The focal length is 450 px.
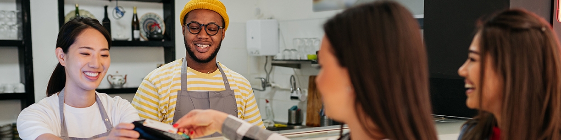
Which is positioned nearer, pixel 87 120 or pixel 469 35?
pixel 87 120

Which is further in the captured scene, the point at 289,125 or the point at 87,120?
the point at 289,125

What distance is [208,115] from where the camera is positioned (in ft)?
3.91

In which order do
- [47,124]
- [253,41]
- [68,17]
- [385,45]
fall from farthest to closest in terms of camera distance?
1. [253,41]
2. [68,17]
3. [47,124]
4. [385,45]

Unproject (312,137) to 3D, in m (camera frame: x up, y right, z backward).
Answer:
(-0.22, 0.10, -1.47)

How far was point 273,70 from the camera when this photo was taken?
4927 millimetres

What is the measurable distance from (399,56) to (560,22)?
2.05 m

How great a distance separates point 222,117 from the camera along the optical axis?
118cm

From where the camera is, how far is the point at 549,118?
109 cm

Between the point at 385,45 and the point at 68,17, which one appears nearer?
the point at 385,45

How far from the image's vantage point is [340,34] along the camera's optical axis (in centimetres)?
79

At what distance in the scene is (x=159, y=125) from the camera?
44.8 inches

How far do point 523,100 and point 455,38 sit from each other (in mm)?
1347

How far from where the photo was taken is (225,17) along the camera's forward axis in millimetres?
2167

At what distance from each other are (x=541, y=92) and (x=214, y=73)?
1.47 meters

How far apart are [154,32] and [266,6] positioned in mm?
1313

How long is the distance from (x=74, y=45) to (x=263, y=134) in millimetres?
864

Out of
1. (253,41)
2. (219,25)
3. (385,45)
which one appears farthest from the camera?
(253,41)

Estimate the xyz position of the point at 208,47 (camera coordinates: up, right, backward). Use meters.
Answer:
(0.11, -0.34, -2.10)

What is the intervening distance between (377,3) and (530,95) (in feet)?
1.84

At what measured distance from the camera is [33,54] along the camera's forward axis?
12.6 feet

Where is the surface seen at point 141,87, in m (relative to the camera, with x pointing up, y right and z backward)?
(-0.08, -0.62, -2.01)

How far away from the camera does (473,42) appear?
119 cm
